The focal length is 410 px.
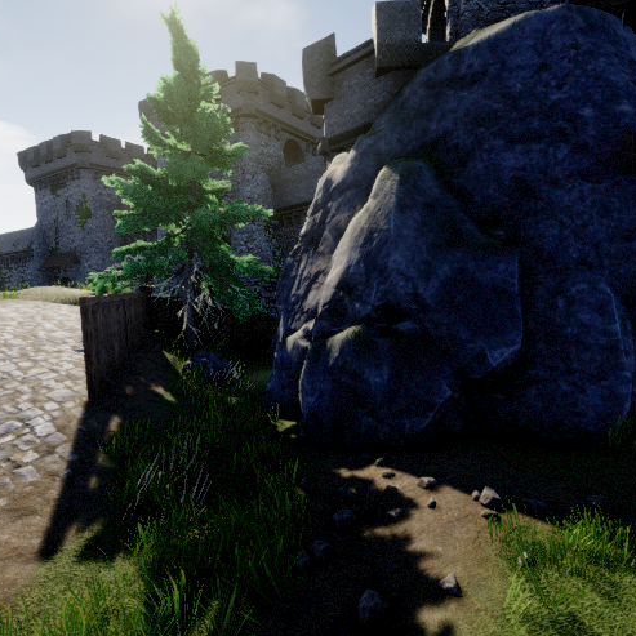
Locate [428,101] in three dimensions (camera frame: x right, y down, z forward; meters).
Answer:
(3.10, -6.03, 11.20)

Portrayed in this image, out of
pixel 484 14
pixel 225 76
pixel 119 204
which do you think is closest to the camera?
pixel 484 14

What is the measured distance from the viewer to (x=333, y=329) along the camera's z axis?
908cm

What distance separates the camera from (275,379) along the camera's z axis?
35.8ft

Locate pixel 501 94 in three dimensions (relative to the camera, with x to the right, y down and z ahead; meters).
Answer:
(4.47, -5.44, 9.74)

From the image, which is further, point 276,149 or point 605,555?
point 276,149

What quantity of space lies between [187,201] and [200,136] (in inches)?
79.5

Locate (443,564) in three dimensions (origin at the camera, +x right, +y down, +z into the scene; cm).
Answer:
(135, 263, 443)

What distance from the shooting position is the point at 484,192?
9.15 m

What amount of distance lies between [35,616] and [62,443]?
128 inches

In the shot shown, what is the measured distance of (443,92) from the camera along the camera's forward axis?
437 inches

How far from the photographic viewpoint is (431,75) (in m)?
11.5

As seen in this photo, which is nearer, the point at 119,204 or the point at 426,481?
the point at 426,481

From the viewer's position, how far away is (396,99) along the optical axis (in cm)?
1207

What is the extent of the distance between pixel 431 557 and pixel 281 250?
89.7 ft

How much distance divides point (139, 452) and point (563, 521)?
626 centimetres

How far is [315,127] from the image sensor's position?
1322 inches

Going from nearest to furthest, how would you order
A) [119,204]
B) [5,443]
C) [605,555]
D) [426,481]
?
1. [605,555]
2. [426,481]
3. [5,443]
4. [119,204]

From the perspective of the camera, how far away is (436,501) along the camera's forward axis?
5607 mm

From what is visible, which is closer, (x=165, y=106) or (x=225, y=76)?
(x=165, y=106)

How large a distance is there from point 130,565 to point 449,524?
144 inches

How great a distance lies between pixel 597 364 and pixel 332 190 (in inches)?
319

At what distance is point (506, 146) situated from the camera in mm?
9261
